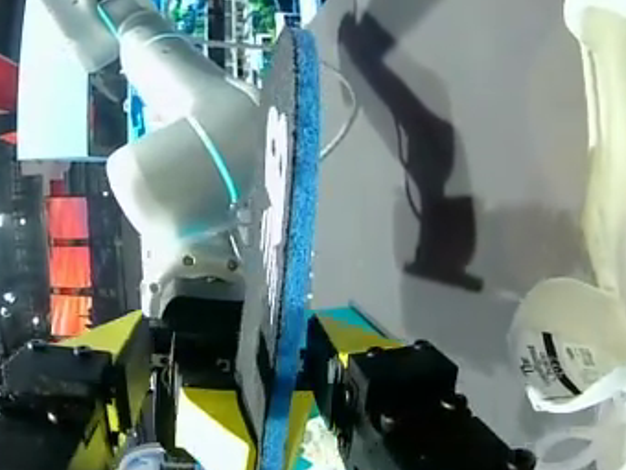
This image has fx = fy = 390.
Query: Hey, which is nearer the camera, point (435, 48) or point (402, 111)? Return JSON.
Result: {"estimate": "point (435, 48)"}
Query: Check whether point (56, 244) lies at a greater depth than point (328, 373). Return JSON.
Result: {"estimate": true}
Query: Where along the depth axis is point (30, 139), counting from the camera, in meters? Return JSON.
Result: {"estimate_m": 1.80}
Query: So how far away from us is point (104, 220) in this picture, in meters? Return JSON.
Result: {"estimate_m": 5.08}
